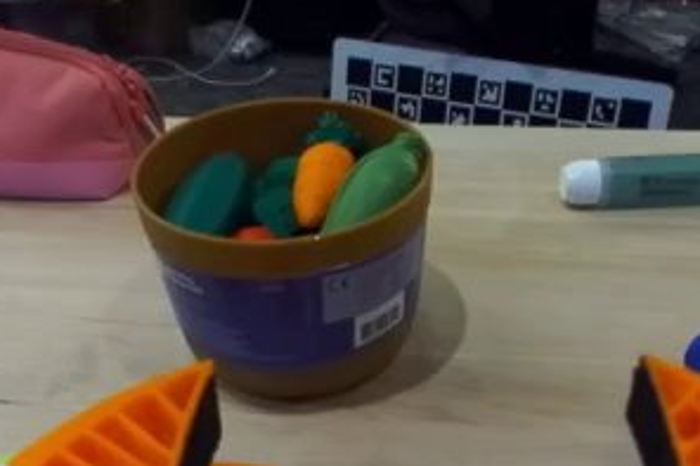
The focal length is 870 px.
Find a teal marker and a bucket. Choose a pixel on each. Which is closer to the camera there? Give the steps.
Teal marker: pixel (677, 178), depth ≈ 54.7 cm
Bucket: pixel (294, 308), depth ≈ 36.9 cm
Comparison: 36.9 < 54.7
Answer: bucket
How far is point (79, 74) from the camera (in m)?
0.544
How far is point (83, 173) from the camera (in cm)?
56.0
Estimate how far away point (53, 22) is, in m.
3.136
